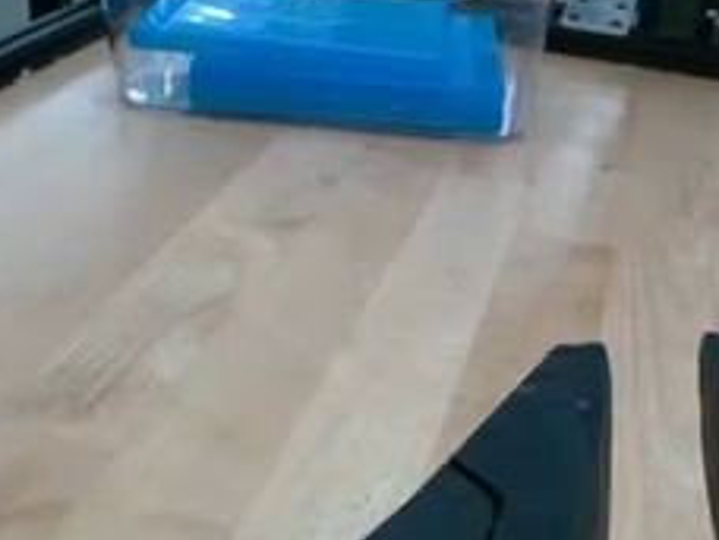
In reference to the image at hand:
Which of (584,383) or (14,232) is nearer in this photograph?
(584,383)

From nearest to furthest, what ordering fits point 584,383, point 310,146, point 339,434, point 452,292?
point 584,383, point 339,434, point 452,292, point 310,146

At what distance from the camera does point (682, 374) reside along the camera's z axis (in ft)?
1.273

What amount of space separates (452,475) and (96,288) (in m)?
0.371

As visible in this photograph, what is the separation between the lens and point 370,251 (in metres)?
0.463

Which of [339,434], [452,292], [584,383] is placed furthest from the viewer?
[452,292]

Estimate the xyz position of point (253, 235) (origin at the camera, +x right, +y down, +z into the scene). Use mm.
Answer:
(-45, -16, 474)

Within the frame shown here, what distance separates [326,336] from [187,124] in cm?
21.7

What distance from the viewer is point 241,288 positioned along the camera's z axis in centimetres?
43.3

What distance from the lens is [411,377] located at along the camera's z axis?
38.3 centimetres

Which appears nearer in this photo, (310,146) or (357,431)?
(357,431)

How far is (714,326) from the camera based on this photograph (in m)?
0.419

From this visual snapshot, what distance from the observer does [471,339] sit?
1.328 ft

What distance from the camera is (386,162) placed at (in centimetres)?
54.6

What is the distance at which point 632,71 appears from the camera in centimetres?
70.4

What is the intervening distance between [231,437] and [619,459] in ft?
0.422

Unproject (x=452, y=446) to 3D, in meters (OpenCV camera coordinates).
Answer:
(0.032, 0.059, 0.349)

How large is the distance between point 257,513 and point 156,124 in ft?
1.002

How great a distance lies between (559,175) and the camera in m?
0.545

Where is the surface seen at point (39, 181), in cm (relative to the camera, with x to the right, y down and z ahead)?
(-14.5, -4.2, 50.7)

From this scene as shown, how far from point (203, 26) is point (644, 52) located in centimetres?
32.2

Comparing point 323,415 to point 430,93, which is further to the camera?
point 430,93

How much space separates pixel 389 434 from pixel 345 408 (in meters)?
0.020
